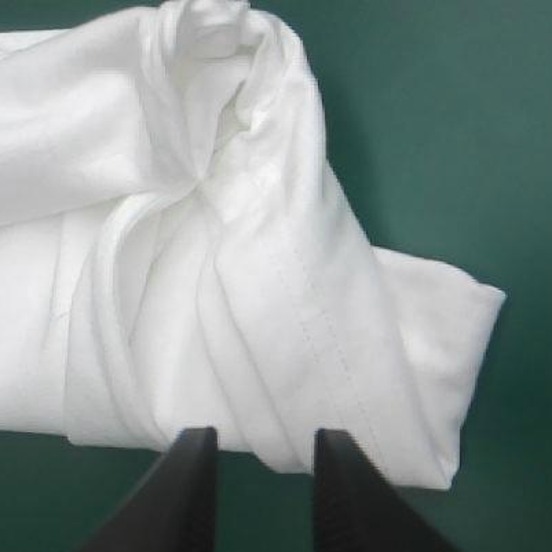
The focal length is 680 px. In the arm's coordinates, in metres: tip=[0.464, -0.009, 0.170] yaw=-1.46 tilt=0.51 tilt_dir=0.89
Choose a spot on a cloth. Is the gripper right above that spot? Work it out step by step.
Cloth: at (8, 158)
Going straight down, the gripper lands at: (341, 423)
Error right in the image ≈ -0.100 m
Error up in the image ≈ 0.071 m
Image right, in the arm's axes = (cos(yaw), sin(yaw)) = (cos(-1.46), sin(-1.46)) = (0.111, -0.994)
Image up, in the arm's axes = (-sin(yaw), cos(yaw)) = (0.994, 0.111)
Move = error right · image right + error up · image up = -0.100 · (0.111, -0.994) + 0.071 · (0.994, 0.111) = (0.059, 0.107) m
Target = tip + move = (0.464, -0.009) + (0.059, 0.107) = (0.523, 0.098) m
Distance to move = √(0.059² + 0.107²) = 0.122 m
Lined up (within 0.02 m)? 0.122 ≥ 0.02, so no
